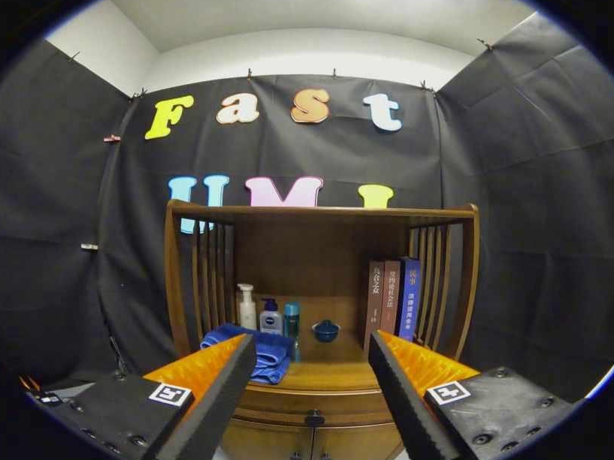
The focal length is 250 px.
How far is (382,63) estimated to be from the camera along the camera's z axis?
1247 mm

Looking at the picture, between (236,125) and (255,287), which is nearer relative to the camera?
(255,287)

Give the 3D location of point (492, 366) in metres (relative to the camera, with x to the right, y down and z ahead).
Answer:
(0.787, 0.666, 0.649)

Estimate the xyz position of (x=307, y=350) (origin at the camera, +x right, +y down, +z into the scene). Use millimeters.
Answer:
(-2, 351, 558)

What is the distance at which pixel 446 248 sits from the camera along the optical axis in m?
0.473

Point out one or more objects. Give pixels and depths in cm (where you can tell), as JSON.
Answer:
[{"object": "white pump bottle", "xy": [246, 308], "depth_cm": 59.7}, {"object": "countertop", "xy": [329, 376], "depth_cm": 42.5}, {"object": "small blue lidded bowl", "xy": [326, 330], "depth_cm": 59.4}, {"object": "small dark knob", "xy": [315, 419]}, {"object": "folded blue towel", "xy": [268, 355], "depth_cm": 42.1}]

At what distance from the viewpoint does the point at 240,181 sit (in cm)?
110.4

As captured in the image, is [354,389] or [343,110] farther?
[343,110]

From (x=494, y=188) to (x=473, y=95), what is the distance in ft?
2.161

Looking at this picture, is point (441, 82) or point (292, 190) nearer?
point (292, 190)

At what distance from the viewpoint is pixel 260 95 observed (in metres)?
1.157

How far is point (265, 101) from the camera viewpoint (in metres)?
1.152

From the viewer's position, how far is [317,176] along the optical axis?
1.099 m

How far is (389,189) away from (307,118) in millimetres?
588

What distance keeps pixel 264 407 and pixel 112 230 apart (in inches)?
48.52

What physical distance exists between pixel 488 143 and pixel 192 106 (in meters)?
1.601

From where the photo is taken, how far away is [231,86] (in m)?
1.178

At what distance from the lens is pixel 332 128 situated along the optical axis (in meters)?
1.134
